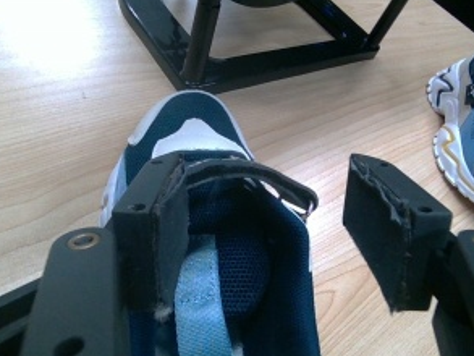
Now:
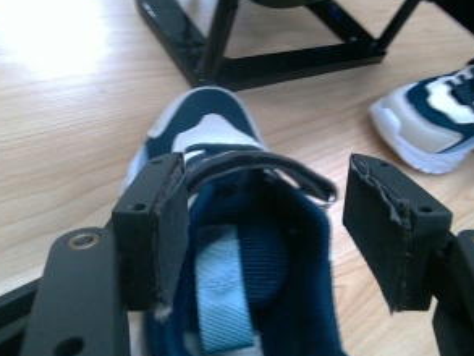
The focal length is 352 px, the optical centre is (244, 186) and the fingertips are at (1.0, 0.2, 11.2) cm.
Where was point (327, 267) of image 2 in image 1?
[308, 278]
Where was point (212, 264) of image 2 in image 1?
[191, 276]
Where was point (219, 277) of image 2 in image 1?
[197, 290]
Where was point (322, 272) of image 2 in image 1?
[302, 284]
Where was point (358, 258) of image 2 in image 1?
[349, 260]
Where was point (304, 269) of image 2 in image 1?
[284, 280]
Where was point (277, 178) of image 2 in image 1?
[256, 187]
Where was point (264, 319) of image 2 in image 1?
[244, 332]
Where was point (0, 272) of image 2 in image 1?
out of view
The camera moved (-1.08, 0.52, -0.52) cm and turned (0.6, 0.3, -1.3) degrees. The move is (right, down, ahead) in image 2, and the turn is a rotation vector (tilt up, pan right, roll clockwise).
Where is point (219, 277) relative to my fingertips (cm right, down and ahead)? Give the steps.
Same point in image 1: (197, 290)
Lens distortion: small
Without the rotation = (197, 290) rotated by (-0.6, -0.3, 1.3) degrees = (193, 293)
Shift in x = 193 - 219 = -26 px
Pixels from centre = 193 - 244 = -51 px
Depth = (focal length × move right - pixels from centre × move ahead) / shift = (352 × (-1.08) - (-51) × (-0.52)) / (-26) = (-380.16 - 26.52) / (-26) = -406.68 / (-26) = 15.6 cm
Right of the camera = (x - centre x) × depth / focal length = (219 - 244) × 15.6 / 352 = -1.1 cm
Down from the camera = (y - centre y) × depth / focal length = (277 - 186) × 15.6 / 352 = 4.0 cm
Offset = (right, down, depth) - fingertips = (-1.1, 4.0, 15.6) - (1.0, 0.2, 11.2) = (-2.1, 3.8, 4.4) cm
Is that point where the fingertips would close? no
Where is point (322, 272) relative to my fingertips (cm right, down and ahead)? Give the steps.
Same point in image 1: (302, 284)
Lens distortion: small
Without the rotation = (302, 284) rotated by (-0.6, -0.3, 1.3) degrees = (298, 289)
Shift in x = 298 - 322 = -24 px
Pixels from centre = 298 - 244 = 54 px
Depth = (focal length × move right - pixels from centre × move ahead) / shift = (352 × (-1.08) - 54 × (-0.52)) / (-24) = (-380.16 - (-28.08)) / (-24) = -352.08 / (-24) = 14.7 cm
Right of the camera = (x - centre x) × depth / focal length = (322 - 244) × 14.7 / 352 = 3.3 cm
Down from the camera = (y - centre y) × depth / focal length = (272 - 186) × 14.7 / 352 = 3.6 cm
Offset = (right, down, depth) - fingertips = (3.3, 3.6, 14.7) - (1.0, 0.2, 11.2) = (2.3, 3.4, 3.5) cm
Is that point where the fingertips would close? no
